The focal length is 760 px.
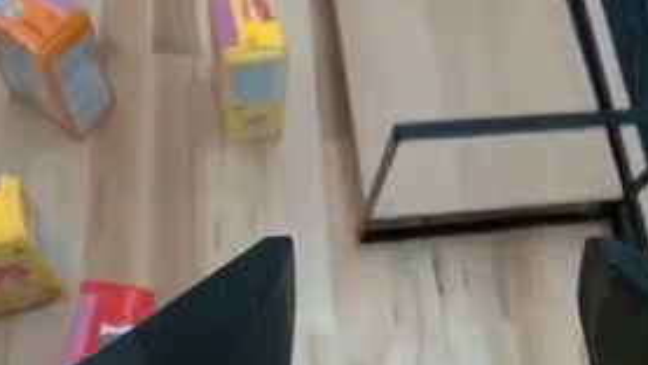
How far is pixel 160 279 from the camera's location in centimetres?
54.8

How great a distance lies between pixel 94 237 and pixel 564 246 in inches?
13.89

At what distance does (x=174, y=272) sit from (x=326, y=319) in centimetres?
11.3

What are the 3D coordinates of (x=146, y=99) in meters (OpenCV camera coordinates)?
(-0.139, -0.066, 0.604)

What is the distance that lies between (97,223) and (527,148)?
1.054 ft

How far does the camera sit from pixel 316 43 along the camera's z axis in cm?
63.8

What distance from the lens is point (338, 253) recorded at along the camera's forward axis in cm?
56.7

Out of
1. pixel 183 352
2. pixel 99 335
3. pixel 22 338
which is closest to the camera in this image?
pixel 183 352

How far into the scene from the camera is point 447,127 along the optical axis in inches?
16.37

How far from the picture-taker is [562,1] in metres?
0.619

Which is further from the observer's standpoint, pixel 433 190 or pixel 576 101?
pixel 576 101

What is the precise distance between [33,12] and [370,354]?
1.046ft

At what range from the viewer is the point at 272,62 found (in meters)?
0.497

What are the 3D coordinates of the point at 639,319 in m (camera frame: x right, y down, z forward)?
(0.036, 0.015, 0.084)

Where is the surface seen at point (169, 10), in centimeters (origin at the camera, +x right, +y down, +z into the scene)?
(-12.8, -14.4, 63.9)

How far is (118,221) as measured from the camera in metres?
0.563

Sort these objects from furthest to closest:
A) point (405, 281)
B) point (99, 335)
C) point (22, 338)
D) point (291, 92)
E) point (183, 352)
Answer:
1. point (291, 92)
2. point (405, 281)
3. point (22, 338)
4. point (99, 335)
5. point (183, 352)

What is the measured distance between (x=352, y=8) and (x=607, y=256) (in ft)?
1.728

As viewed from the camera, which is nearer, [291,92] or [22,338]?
[22,338]

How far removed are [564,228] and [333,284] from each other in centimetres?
18.9

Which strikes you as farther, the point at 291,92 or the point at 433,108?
the point at 291,92

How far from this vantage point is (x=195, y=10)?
0.641m

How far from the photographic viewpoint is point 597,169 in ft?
1.847
